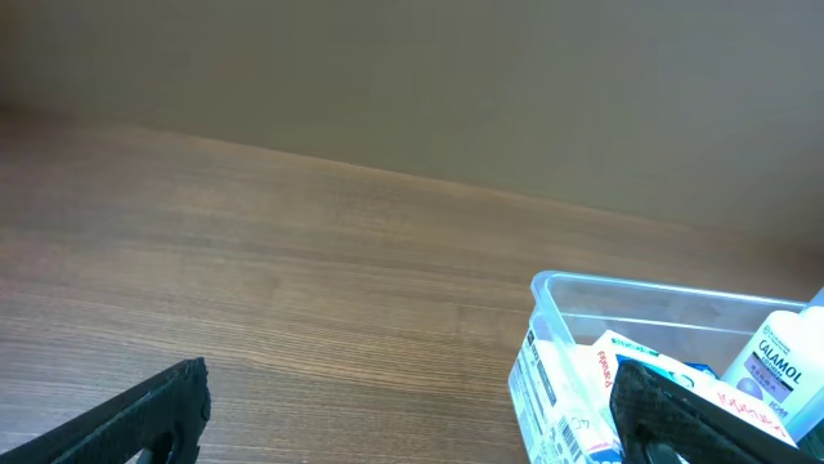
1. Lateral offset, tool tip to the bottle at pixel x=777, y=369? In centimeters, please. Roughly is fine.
right 25 cm
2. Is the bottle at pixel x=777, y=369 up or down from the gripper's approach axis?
down
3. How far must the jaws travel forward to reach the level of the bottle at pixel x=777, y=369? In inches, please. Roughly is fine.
6 in
